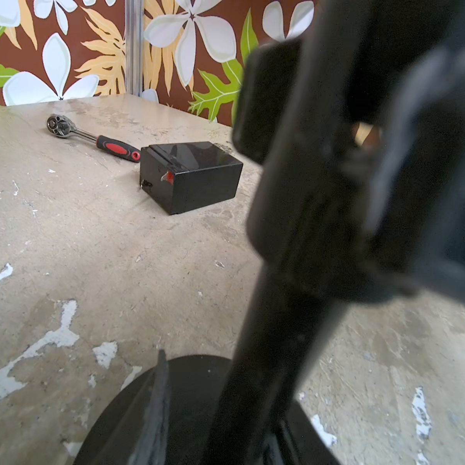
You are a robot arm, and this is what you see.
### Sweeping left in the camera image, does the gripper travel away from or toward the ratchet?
Toward

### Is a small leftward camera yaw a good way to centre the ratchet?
Yes

